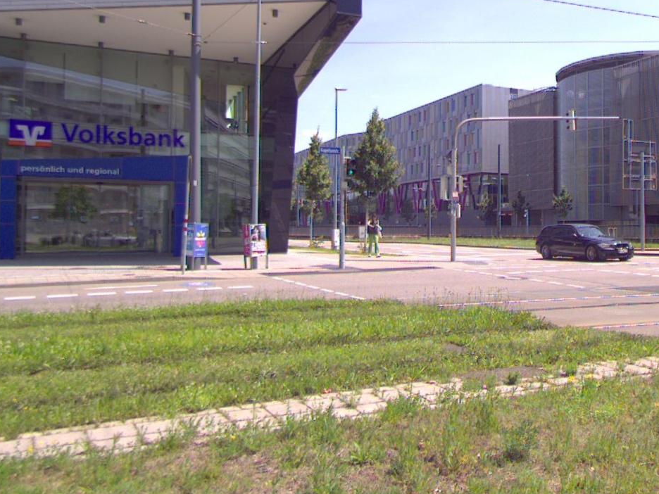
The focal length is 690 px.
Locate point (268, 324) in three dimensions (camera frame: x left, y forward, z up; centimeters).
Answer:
(69, 871, -88)

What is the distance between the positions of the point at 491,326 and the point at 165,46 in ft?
82.5

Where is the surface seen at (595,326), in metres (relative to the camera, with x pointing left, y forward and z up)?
(-3.27, 8.20, -0.97)

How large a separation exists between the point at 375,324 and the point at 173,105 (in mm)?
25526

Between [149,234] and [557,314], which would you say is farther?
[149,234]

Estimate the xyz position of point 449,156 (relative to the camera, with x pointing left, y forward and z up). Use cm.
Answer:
(-443, 2512, 320)

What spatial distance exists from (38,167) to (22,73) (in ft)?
15.8

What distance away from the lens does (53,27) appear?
28306mm

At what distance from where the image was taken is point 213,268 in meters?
19.0

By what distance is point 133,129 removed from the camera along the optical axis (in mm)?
30830

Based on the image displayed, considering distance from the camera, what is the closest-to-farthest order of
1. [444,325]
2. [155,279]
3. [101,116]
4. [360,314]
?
[444,325], [360,314], [155,279], [101,116]

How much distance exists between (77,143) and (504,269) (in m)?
23.1

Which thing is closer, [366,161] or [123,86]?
[123,86]

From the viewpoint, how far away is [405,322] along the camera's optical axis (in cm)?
905

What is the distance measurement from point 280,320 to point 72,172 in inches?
924

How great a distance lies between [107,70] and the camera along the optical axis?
101 feet

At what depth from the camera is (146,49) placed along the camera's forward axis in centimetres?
3129

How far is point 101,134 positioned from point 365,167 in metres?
11.6

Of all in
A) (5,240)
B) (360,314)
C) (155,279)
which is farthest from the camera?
(5,240)

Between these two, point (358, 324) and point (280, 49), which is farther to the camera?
point (280, 49)

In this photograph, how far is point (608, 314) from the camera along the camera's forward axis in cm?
986

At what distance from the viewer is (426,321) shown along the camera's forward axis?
30.0 ft

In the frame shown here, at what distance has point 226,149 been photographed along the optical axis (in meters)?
32.8
